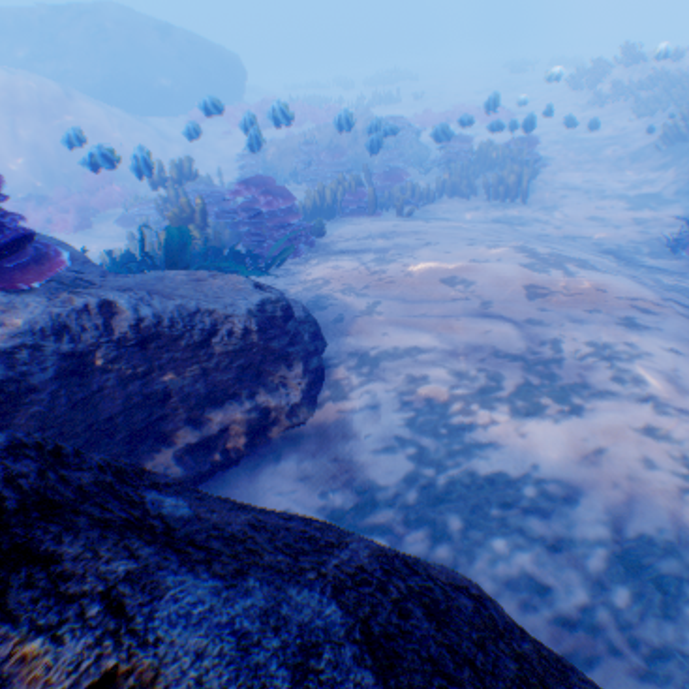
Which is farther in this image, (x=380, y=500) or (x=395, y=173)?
(x=395, y=173)

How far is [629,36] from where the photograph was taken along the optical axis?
61.1m

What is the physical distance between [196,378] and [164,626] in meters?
3.28

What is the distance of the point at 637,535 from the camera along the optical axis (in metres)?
3.66

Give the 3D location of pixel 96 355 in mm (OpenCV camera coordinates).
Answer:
(-1559, 55, 3809)

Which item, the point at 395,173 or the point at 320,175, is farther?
the point at 320,175

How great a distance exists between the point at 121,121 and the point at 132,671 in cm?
2312

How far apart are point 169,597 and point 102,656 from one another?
0.19 meters

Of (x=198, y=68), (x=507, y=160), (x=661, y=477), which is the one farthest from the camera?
(x=198, y=68)

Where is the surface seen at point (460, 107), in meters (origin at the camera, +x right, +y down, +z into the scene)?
(5.25, -10.73, 26.21)

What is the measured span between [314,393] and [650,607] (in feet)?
9.38

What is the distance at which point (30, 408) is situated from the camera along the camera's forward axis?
3.38 m

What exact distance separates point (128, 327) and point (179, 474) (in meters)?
1.10

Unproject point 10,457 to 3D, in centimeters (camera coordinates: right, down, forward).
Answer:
(-90, 29, 165)

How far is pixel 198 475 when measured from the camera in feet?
14.7

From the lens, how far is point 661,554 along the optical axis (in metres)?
3.53

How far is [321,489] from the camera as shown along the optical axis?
435 centimetres

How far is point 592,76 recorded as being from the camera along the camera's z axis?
2371 centimetres

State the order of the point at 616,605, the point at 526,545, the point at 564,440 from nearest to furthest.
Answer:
the point at 616,605
the point at 526,545
the point at 564,440

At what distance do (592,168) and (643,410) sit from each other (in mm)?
14165

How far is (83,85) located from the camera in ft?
93.3

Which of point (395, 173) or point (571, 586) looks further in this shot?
point (395, 173)

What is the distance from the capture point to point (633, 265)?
9888mm
